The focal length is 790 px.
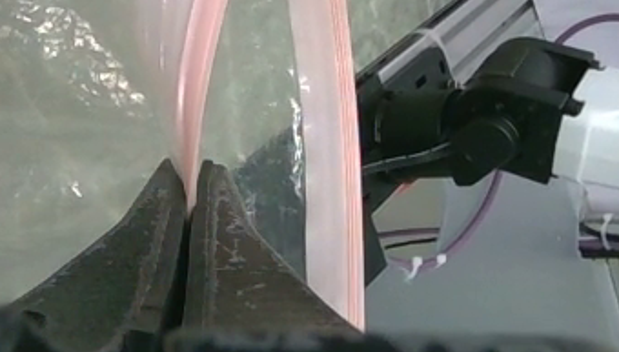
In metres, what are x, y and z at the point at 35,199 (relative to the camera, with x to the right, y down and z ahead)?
(-0.140, 0.012, 0.393)

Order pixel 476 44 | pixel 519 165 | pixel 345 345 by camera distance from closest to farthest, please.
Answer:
1. pixel 345 345
2. pixel 519 165
3. pixel 476 44

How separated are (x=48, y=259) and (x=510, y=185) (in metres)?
0.474

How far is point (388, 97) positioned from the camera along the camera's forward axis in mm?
583

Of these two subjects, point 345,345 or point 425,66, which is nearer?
point 345,345

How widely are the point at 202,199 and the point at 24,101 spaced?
301mm

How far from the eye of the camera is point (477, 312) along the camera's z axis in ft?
2.276

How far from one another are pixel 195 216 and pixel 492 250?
63.4cm

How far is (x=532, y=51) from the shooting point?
50.7 cm

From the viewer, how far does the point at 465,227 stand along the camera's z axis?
2.250 ft

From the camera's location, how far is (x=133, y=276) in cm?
8.9

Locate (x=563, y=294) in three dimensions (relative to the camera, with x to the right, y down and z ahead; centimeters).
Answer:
(24.8, 11.4, 82.0)

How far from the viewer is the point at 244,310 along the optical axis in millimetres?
81

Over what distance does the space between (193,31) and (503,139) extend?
0.389 m

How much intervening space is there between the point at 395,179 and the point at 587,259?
37.8 cm

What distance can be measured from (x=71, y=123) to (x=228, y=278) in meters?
0.337

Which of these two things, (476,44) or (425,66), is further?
(476,44)

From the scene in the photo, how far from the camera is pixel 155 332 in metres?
0.074

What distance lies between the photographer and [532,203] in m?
0.778

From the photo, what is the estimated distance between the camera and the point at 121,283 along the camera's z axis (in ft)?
0.288

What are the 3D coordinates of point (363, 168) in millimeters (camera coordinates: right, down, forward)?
(36, -6, 559)

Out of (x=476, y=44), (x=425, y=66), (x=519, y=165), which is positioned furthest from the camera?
(x=476, y=44)

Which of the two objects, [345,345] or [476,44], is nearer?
[345,345]
